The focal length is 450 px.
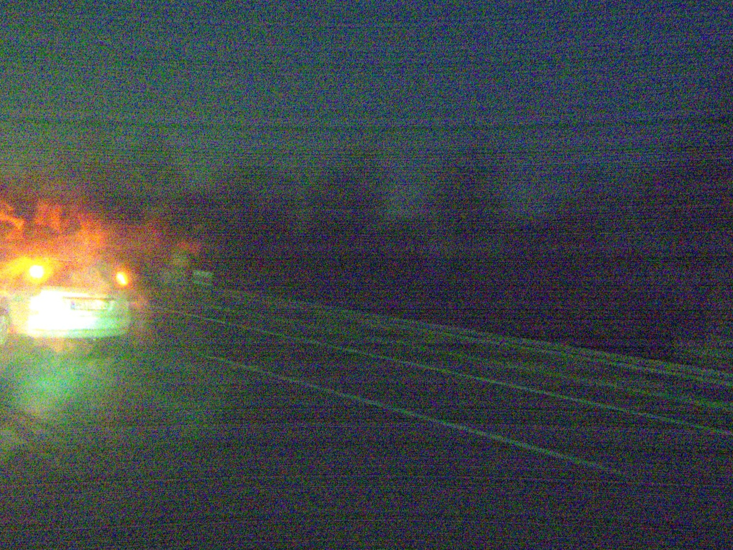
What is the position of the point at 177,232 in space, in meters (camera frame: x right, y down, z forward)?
(-12.50, -2.67, 29.83)

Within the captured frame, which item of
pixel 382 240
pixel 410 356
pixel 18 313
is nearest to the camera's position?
pixel 18 313

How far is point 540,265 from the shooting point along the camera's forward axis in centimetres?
1734

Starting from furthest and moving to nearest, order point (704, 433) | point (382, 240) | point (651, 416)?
point (382, 240), point (651, 416), point (704, 433)

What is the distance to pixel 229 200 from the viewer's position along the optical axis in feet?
88.3

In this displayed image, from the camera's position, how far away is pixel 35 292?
5795 mm

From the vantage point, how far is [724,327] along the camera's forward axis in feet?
38.2

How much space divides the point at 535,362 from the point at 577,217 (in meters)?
8.85

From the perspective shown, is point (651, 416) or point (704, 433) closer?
point (704, 433)

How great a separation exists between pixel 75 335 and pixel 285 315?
446 inches

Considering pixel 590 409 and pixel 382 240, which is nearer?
pixel 590 409

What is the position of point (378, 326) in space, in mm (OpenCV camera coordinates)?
(417, 1807, 16392)

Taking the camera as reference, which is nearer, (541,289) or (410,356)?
(410,356)

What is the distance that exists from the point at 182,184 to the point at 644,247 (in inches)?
1135

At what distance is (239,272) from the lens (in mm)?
27069

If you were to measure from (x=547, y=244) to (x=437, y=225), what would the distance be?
4876mm

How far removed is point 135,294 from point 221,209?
2252 centimetres

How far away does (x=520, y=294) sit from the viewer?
18.3m

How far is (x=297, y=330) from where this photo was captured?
1356cm

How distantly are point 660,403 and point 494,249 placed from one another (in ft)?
38.9

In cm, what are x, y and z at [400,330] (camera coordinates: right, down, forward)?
(121, 193, 1621)

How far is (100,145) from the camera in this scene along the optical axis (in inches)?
1357

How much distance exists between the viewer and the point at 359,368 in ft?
28.5
